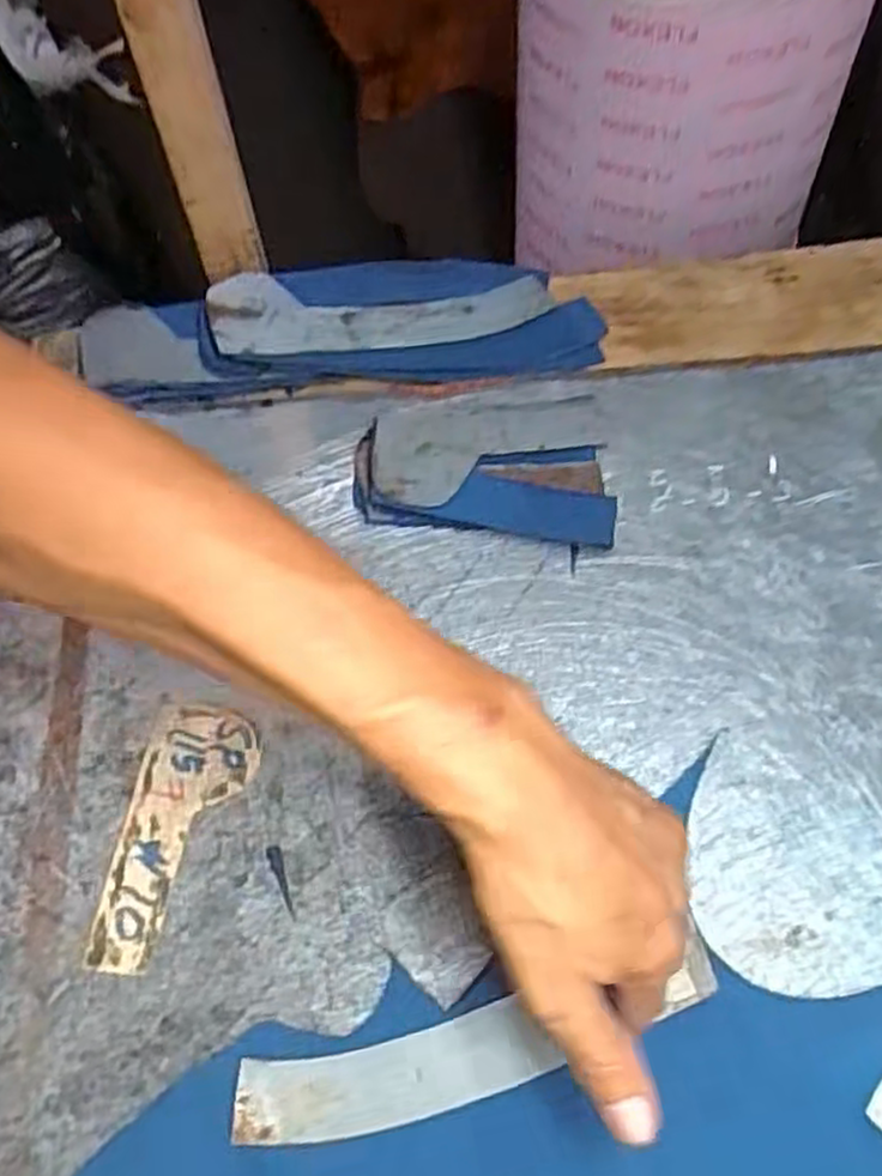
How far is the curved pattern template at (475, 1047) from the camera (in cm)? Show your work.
Edge pixels: (231, 1123), (713, 972)
Real size ≈ 21.5 cm
Apparent size = √((713 - 231)² + (1123 - 972)²) = 505 px
Focal length ≈ 880 px
Distance = focal length × real size / apparent size = 880 × 21.5 / 505 = 37.5 cm
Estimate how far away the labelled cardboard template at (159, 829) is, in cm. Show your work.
Edge pixels: (222, 708), (112, 975)
Real size ≈ 14.0 cm
Apparent size = √((222 - 112)² + (975 - 708)²) = 289 px
Distance = focal length × real size / apparent size = 880 × 14.0 / 289 = 42.6 cm
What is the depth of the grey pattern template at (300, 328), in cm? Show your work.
Edge pixels: (207, 308), (552, 308)
Real size ≈ 21.4 cm
Apparent size = 552 - 207 = 345 px
Distance = focal length × real size / apparent size = 880 × 21.4 / 345 = 54.6 cm
